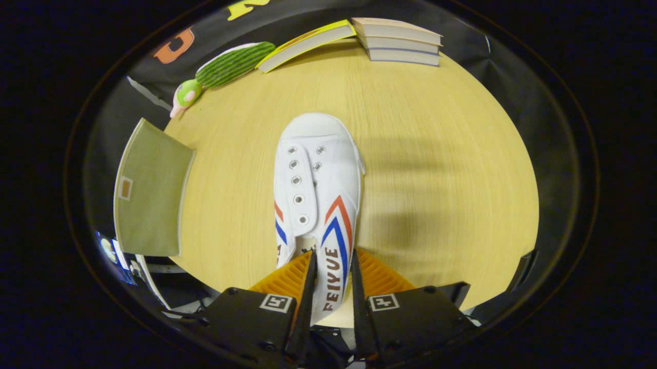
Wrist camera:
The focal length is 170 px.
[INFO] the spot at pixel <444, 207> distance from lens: 15.6 centimetres.
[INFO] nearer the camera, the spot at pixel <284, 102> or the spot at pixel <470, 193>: The spot at pixel <470, 193>.
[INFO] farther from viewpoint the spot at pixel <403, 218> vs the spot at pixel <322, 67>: The spot at pixel <322, 67>.
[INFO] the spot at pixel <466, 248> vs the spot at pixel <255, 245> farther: The spot at pixel <255, 245>.
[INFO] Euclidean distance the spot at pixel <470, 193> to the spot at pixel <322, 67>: 37.0 centimetres.
